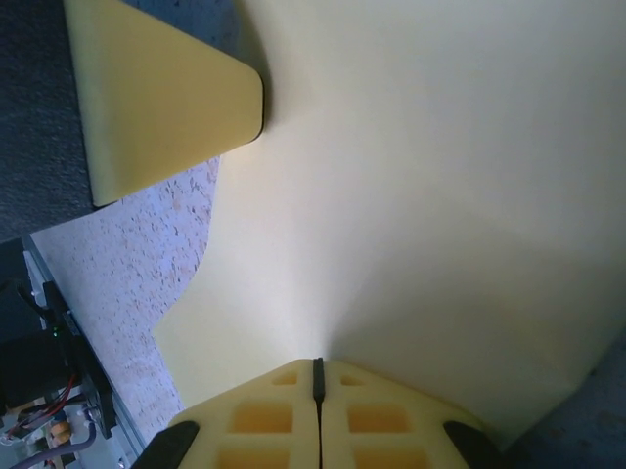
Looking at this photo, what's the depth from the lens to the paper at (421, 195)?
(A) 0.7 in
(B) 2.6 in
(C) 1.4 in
B
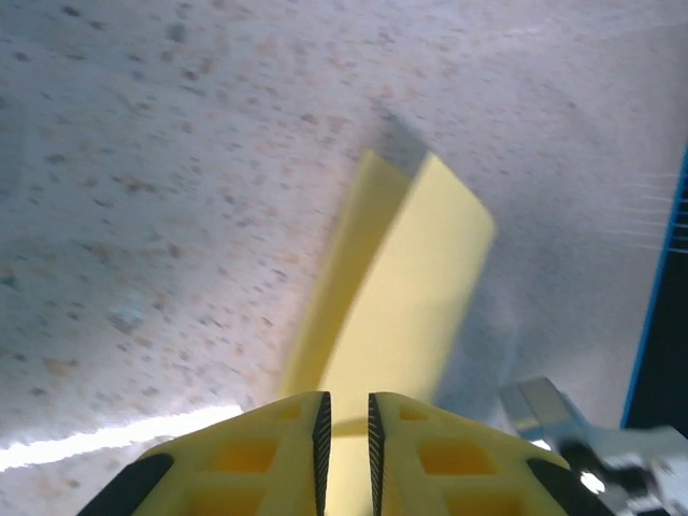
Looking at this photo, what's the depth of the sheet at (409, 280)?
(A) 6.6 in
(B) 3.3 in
A
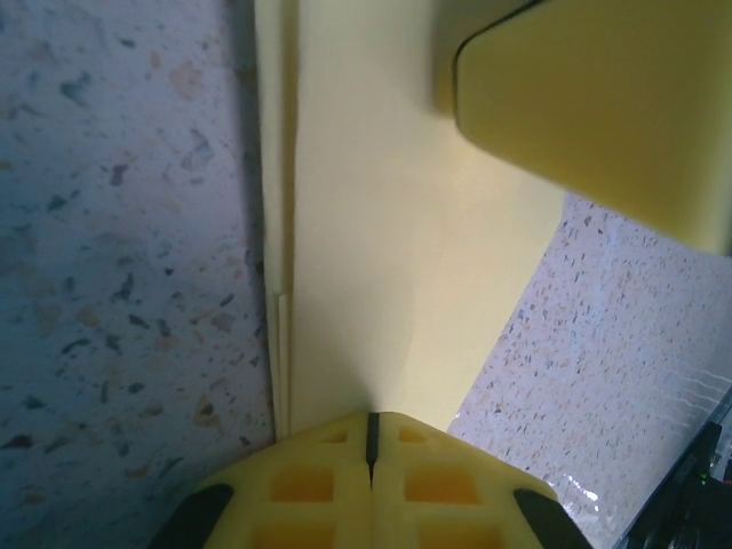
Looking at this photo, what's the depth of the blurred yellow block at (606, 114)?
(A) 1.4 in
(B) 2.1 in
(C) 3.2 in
B
